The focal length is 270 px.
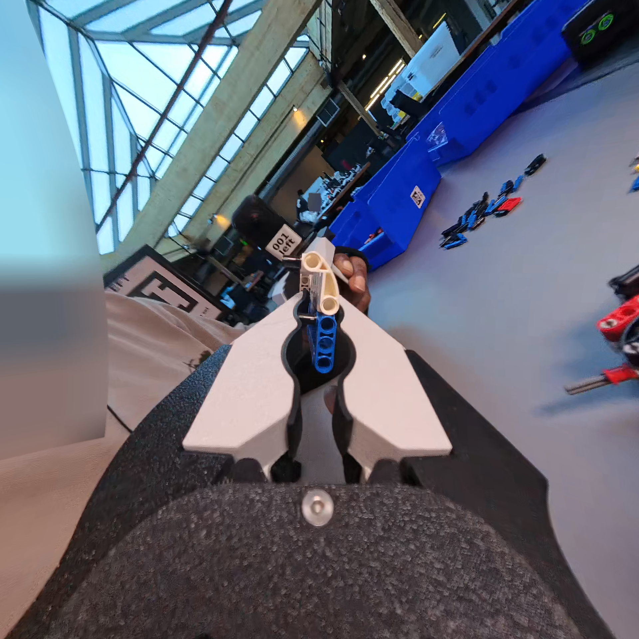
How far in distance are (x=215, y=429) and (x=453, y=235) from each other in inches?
14.35

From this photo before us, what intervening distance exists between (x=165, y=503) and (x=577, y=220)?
301 millimetres

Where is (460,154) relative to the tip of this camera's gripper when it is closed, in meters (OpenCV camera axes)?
(0.287, -0.320, 0.391)

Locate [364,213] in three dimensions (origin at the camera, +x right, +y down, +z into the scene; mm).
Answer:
(118, -277, 701)

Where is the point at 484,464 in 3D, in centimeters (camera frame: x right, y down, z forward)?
(3.7, 3.3, 6.0)

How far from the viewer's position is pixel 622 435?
0.111m

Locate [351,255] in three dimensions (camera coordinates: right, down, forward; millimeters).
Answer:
(34, -67, 279)

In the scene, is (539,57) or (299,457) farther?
(539,57)

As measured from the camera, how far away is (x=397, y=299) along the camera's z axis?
1.154 ft

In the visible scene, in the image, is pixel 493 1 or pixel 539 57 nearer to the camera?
pixel 539 57

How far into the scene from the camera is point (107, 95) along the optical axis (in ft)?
15.101

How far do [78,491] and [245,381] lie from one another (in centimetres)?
20.1

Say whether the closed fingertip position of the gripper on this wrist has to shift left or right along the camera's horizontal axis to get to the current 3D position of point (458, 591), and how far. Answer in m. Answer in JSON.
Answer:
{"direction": "right", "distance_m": 0.021}

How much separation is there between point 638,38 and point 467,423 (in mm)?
563

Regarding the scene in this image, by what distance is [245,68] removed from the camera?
4134 mm

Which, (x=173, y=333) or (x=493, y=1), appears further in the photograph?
(x=493, y=1)

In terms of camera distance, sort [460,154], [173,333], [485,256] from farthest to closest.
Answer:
1. [460,154]
2. [173,333]
3. [485,256]

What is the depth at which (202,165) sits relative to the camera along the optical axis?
4694mm

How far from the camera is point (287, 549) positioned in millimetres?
44

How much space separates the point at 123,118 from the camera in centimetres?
492.2

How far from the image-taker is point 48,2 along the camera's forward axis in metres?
3.605

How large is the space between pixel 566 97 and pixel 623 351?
0.465 meters

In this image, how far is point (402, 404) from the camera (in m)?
0.074

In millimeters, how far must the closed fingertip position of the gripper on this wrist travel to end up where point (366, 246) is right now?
335

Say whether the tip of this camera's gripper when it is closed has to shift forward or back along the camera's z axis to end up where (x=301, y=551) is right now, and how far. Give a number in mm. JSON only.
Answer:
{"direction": "back", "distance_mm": 109}

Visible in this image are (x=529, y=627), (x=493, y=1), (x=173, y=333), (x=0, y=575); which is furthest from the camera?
(x=493, y=1)

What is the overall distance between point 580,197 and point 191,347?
44.2 centimetres
